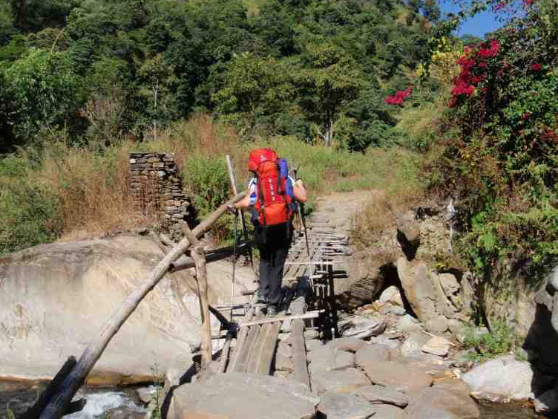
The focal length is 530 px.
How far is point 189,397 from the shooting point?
3845 millimetres

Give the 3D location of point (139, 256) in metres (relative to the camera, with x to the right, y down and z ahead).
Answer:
(-2.51, 0.85, 9.57)

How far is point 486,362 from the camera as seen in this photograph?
714cm

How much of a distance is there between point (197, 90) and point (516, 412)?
33.3 meters

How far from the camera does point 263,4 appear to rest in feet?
200

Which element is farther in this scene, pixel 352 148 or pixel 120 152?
pixel 352 148

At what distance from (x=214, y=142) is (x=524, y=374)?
31.4 feet

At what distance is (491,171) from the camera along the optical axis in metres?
8.33

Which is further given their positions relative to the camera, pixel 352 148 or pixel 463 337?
pixel 352 148

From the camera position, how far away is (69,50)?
32891 mm

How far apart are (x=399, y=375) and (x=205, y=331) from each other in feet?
8.02

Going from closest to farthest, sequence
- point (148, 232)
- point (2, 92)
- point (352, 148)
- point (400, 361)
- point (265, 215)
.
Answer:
point (265, 215), point (400, 361), point (148, 232), point (2, 92), point (352, 148)

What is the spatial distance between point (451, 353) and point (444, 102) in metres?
4.82

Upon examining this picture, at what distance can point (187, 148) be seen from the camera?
13573 millimetres

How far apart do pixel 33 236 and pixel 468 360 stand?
8.68 metres

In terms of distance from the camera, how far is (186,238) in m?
5.01

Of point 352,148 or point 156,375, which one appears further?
point 352,148

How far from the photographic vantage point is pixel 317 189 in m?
14.5

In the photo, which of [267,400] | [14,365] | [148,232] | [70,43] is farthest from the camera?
[70,43]

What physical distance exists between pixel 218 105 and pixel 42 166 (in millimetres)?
18674

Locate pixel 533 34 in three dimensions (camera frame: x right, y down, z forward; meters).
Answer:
(4.14, -2.84, 8.59)

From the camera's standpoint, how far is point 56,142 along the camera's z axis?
1388 centimetres

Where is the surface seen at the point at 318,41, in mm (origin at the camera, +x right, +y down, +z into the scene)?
(3008, -12651, 40156)
